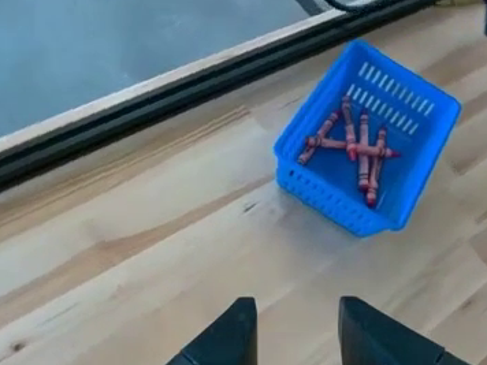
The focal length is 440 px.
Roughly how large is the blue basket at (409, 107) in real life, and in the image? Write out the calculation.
Physical size ≈ 11.5 cm
Edges: (304, 103), (427, 180)
Size in the image = sqrt((427 - 304)^2 + (180 - 103)^2) = 145 px
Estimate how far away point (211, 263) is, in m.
0.347
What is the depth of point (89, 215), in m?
0.342
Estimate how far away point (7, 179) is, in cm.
33.3
